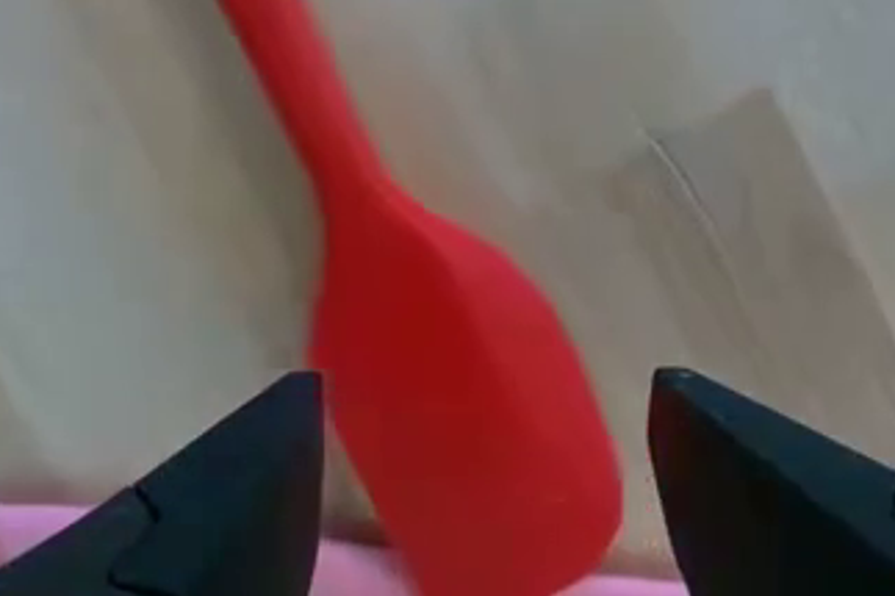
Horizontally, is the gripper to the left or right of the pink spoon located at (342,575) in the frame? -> right
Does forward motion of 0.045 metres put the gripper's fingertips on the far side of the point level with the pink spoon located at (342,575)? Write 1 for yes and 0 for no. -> 1
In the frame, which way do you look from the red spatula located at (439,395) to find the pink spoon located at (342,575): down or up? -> down
